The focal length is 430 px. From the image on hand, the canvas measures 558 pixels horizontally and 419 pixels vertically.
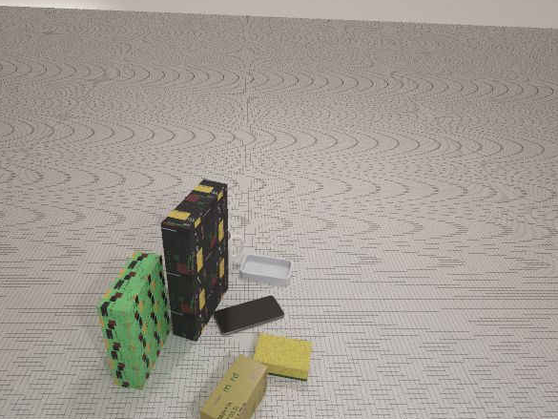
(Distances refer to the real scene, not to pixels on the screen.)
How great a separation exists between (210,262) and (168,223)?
17.0cm

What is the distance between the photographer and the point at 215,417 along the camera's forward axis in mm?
707

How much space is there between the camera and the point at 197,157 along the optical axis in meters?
1.705

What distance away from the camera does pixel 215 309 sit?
3.325ft

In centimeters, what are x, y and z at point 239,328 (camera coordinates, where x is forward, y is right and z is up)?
(96.2, -8.9, -27.0)

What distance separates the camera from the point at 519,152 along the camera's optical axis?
6.320ft

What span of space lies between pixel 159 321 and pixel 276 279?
12.96 inches

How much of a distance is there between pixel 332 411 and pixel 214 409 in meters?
0.237

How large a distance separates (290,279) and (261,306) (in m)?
0.128

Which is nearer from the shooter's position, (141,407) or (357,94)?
(141,407)

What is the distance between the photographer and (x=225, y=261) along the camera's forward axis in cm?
101.7

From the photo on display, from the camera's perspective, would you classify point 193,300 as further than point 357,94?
No

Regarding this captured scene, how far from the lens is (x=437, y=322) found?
102.7 cm

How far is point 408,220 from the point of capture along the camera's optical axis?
139.9 cm

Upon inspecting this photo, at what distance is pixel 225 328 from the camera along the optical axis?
0.959 m

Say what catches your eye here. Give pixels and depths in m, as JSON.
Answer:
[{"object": "tray", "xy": [266, 269], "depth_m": 1.148}, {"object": "box", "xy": [234, 401], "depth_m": 0.734}]

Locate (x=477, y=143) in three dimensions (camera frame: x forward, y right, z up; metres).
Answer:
(1.985, 0.906, 0.301)

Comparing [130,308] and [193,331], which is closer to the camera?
[130,308]
